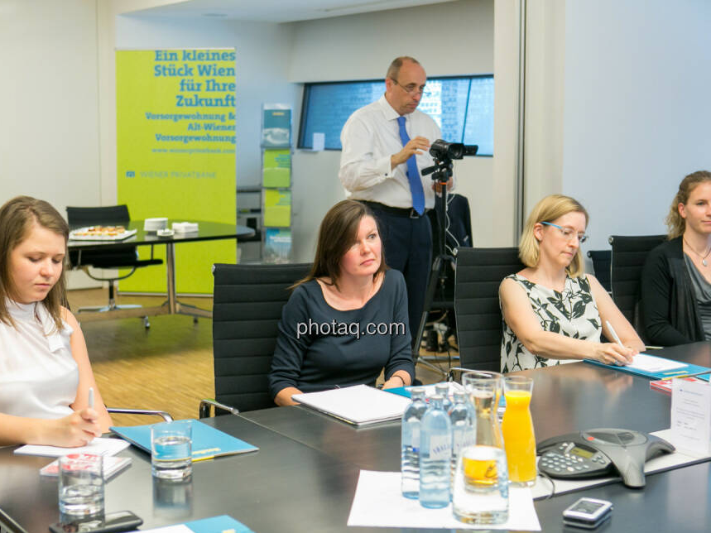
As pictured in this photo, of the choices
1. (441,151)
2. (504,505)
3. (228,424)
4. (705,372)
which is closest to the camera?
(504,505)

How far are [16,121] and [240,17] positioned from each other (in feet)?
7.80

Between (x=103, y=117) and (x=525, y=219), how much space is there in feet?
17.8

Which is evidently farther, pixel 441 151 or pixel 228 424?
pixel 441 151

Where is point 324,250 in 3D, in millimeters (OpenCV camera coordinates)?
(-99, -52, 2916)

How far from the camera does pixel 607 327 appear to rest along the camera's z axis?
3223mm

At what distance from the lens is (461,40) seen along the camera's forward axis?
7.87 meters

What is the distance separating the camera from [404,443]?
67.5 inches

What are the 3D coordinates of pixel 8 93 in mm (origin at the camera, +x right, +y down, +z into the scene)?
(-3221, -1610, 8369)

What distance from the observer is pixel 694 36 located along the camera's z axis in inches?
194

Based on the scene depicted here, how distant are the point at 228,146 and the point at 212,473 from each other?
260 inches

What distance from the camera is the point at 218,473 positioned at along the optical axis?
1838 millimetres

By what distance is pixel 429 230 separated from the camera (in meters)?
4.83

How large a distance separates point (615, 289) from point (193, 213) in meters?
4.96

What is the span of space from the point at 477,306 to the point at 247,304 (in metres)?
0.94

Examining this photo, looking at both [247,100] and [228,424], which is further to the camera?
[247,100]

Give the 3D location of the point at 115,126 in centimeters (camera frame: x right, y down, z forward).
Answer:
(-236, -138, 884)

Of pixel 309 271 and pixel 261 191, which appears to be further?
pixel 261 191

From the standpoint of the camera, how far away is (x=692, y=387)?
2001mm

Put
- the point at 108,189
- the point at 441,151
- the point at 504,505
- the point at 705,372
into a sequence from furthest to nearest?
the point at 108,189 > the point at 441,151 > the point at 705,372 > the point at 504,505

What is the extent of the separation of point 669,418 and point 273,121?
23.5ft

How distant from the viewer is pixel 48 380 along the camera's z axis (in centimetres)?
233

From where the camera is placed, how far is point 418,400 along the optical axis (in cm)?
172
